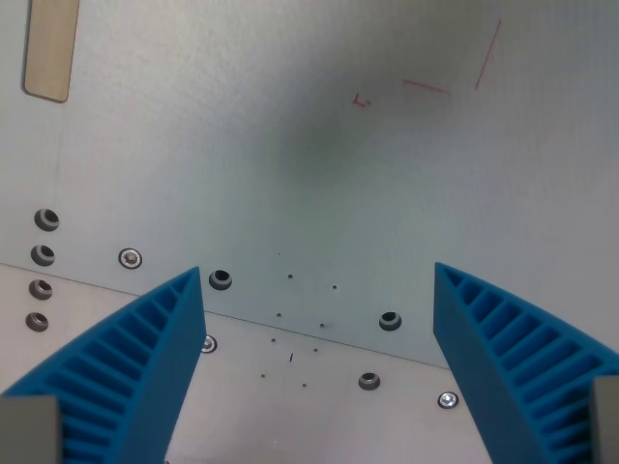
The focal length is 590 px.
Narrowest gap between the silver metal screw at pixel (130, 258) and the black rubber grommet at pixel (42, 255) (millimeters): 49
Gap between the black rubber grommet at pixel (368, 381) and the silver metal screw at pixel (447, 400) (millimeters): 52
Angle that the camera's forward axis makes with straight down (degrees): 21
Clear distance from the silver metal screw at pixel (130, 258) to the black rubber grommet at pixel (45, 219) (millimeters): 48
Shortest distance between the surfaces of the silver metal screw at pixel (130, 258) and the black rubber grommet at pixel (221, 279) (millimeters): 52
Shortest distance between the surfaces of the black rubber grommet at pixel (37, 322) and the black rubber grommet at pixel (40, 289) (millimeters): 14
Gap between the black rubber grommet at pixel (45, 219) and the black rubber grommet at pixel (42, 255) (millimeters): 13
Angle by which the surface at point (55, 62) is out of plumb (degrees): 88
